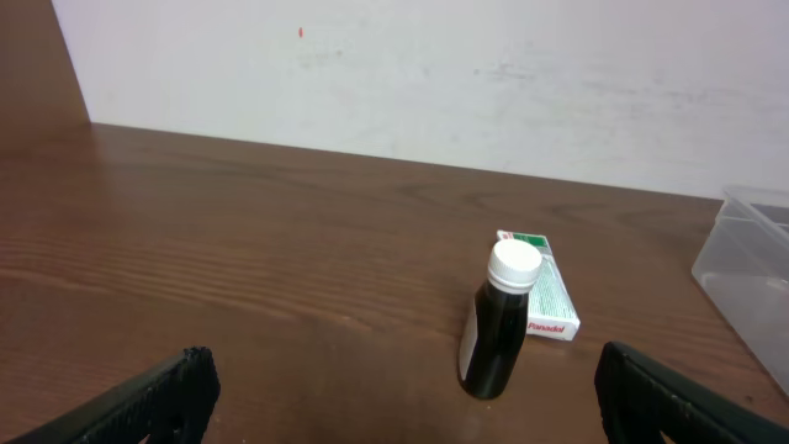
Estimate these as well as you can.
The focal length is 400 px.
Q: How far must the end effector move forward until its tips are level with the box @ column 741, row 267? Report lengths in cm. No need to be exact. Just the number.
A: 24
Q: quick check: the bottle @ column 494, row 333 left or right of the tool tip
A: right
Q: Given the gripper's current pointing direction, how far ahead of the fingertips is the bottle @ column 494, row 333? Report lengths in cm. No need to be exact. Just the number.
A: 12
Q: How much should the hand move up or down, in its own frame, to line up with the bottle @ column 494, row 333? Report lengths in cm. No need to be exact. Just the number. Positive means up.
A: -10
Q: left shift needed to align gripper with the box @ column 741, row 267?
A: no
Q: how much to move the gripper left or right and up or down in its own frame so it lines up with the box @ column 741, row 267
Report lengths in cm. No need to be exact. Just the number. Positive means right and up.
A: 32, -13
